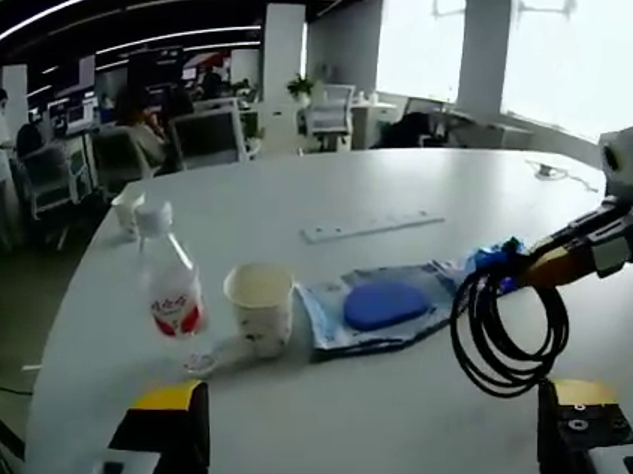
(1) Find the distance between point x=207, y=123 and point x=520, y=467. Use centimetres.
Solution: 195.2
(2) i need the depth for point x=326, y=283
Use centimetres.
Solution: 40.5
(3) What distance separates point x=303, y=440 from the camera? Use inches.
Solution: 9.0
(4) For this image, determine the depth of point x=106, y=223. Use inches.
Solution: 24.9
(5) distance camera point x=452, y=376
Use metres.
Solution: 0.277
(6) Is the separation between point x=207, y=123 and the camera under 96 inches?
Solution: yep
